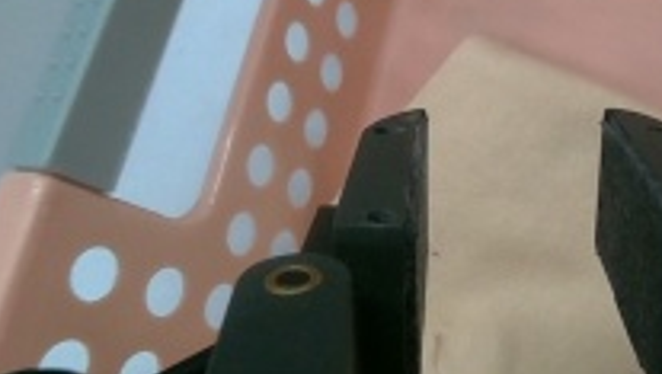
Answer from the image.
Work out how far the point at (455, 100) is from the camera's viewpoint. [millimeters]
Around 173 mm.
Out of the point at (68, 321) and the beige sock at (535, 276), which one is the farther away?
The beige sock at (535, 276), I'd say.
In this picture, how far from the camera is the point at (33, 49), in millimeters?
About 237 mm from the camera.
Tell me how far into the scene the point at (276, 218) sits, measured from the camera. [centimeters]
Estimated at 16.0 cm.
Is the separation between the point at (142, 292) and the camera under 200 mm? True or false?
true
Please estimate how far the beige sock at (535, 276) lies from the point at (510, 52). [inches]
The distance is about 2.3 in.
